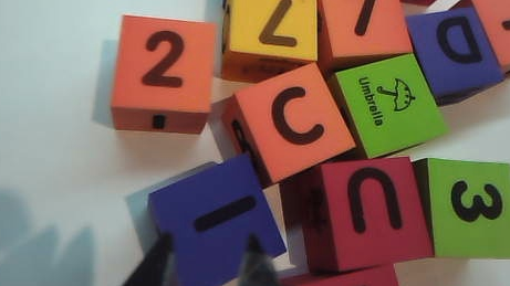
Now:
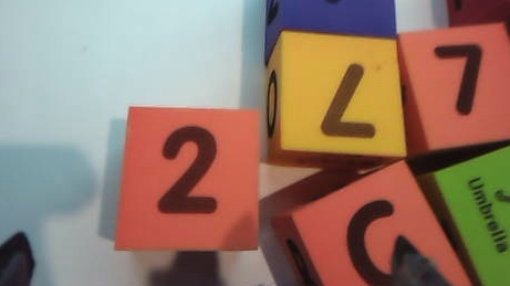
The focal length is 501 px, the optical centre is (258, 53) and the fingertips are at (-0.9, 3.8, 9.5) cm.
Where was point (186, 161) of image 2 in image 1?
[162, 53]
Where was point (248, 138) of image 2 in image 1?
[207, 42]
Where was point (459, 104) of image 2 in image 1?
[357, 28]
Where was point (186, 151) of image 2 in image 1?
[162, 47]
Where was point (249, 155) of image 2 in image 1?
[207, 53]
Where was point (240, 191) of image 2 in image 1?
[199, 75]
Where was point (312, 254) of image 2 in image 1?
[248, 119]
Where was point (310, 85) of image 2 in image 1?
[253, 9]
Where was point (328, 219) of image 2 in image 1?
[260, 96]
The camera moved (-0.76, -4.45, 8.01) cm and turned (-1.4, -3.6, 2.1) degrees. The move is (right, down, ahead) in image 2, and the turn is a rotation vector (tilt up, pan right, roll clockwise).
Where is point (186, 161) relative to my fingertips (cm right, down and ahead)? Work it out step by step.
Same point in image 1: (162, 53)
Lens distortion: small
With the camera's turn undone = (162, 53) rotated by (1.4, 3.6, -2.1) degrees = (194, 44)
Disparity in y = 44 - 161 = -117 px
Pixels from centre = 44 - 53 = -9 px
Depth = (focal length × move down - pixels from centre × move ahead) / disparity = (501 × (-4.45) - (-9) × 8.01) / (-117) = (-2229.45 - (-72.09)) / (-117) = -2157.36 / (-117) = 18.4 cm
Right of the camera = (x - centre x) × depth / focal length = (186 - 258) × 18.4 / 501 = -2.6 cm
Down from the camera = (y - centre y) × depth / focal length = (161 - 53) × 18.4 / 501 = 4.0 cm
Offset = (right, down, depth) - fingertips = (-2.6, 4.0, 18.4) - (-0.9, 3.8, 9.5) = (-1.7, 0.2, 8.9) cm
If I closed now, would that point be between the fingertips? no
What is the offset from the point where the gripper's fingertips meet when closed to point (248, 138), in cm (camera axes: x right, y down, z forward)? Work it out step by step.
Same point in image 1: (207, 42)
Lens distortion: small
With the camera's turn undone = (207, 42) rotated by (1.4, 3.6, -2.1) degrees = (238, 31)
Disparity in y = 31 - 138 = -107 px
Pixels from centre = 31 - 53 = -22 px
Depth = (focal length × move down - pixels from centre × move ahead) / disparity = (501 × (-4.45) - (-22) × 8.01) / (-107) = (-2229.45 - (-176.22)) / (-107) = -2053.23 / (-107) = 19.2 cm
Right of the camera = (x - centre x) × depth / focal length = (248 - 258) × 19.2 / 501 = -0.4 cm
Down from the camera = (y - centre y) × depth / focal length = (138 - 53) × 19.2 / 501 = 3.3 cm
Offset = (right, down, depth) - fingertips = (-0.4, 3.3, 19.2) - (-0.9, 3.8, 9.5) = (0.5, -0.5, 9.7) cm
If I closed now, would that point be between the fingertips? no
